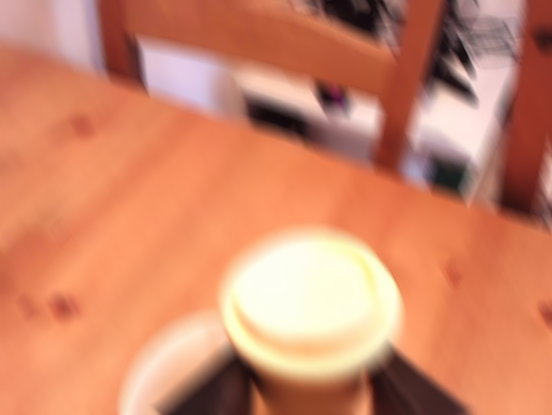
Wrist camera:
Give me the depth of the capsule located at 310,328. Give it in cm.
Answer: 9.5 cm
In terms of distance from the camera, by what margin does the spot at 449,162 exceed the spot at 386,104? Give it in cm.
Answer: 44.2 cm
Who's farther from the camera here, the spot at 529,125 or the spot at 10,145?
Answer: The spot at 10,145
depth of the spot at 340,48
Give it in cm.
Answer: 50.3 cm
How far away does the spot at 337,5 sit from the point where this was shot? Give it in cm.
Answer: 105.5 cm
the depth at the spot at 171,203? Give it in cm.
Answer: 40.3 cm
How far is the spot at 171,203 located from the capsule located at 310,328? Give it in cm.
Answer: 31.9 cm
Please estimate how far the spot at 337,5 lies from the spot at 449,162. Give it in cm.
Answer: 36.2 cm
